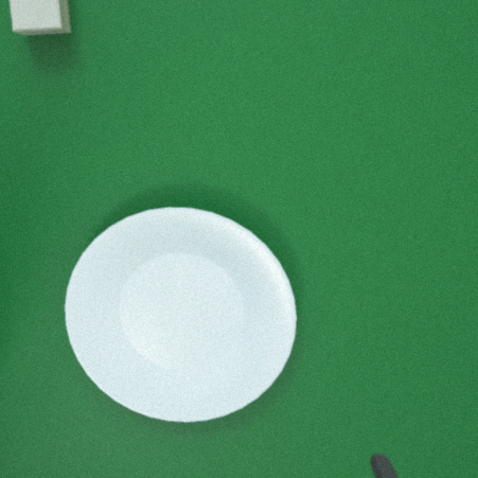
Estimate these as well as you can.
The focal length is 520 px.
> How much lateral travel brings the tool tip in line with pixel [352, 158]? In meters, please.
0.108 meters to the right.
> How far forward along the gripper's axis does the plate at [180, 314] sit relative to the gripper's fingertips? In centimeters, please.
Roughly 22.8 centimeters.
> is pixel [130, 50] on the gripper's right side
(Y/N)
N.
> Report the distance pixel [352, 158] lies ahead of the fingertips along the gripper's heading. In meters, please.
Roughly 0.245 meters.
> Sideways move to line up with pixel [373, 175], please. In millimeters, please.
122 millimeters to the right.
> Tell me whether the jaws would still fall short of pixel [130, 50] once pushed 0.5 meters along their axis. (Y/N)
N.
